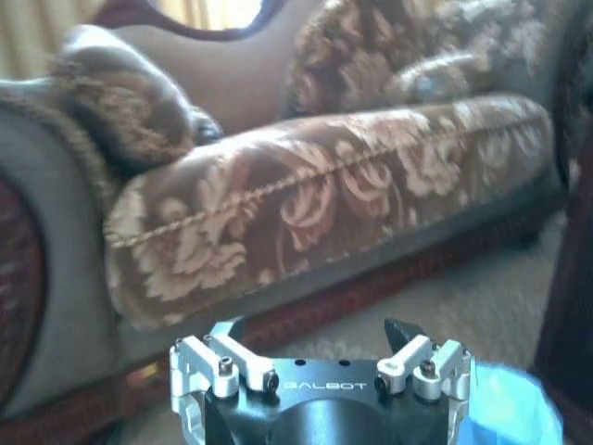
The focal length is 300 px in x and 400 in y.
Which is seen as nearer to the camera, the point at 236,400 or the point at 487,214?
the point at 236,400

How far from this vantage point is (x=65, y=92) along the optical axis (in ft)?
1.86

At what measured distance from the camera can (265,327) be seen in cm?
76.7

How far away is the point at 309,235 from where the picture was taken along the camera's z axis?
0.67 metres

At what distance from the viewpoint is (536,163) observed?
96.5cm

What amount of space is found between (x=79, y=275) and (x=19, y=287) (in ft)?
0.28

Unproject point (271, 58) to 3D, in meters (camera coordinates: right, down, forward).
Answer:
(-0.139, -0.594, 1.430)

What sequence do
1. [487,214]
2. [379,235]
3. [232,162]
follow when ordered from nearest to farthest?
1. [232,162]
2. [379,235]
3. [487,214]

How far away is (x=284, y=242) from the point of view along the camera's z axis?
64.4cm

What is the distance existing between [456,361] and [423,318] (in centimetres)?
89.9

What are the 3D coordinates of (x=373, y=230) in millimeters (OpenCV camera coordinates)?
(175, 8, 727)

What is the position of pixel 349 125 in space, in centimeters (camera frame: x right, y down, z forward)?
(12.2, -18.9, 76.0)

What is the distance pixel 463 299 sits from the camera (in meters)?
1.03

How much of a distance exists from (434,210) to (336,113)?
2.003ft

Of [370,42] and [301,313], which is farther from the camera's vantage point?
[370,42]

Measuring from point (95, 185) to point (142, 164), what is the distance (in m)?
0.09

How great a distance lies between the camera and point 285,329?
792 mm

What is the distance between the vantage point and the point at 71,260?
555 millimetres

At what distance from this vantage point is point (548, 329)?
2.168 ft

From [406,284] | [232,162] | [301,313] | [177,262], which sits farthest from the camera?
[406,284]

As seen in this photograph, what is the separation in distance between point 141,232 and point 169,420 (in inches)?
16.26

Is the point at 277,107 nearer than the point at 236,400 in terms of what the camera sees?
No

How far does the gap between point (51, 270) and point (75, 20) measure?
64.88 inches
